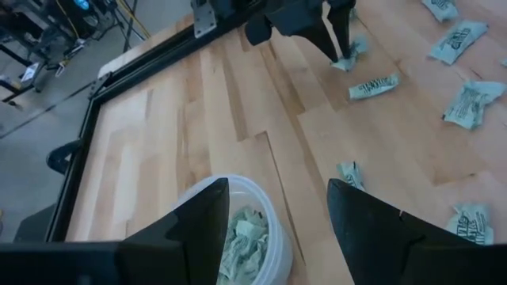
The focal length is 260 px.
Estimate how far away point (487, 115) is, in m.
0.235
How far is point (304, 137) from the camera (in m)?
0.309
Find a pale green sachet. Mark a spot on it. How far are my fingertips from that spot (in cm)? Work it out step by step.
Where the fingertips would meet: pixel (279, 189), depth ≈ 11.0 cm
Pale green sachet: pixel (467, 31), depth ≈ 28.1 cm
Ahead = object depth − fingertip depth = 28.1 − 11.0 = 17.1 cm
Right of the fingertips ≈ 22.4 cm
Down from the fingertips ≈ -14.5 cm
Straight-line distance = √(ahead² + right² + down²) = √(17.1² + 22.4² + (-14.5)²) = 31.7 cm
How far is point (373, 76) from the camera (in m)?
0.311
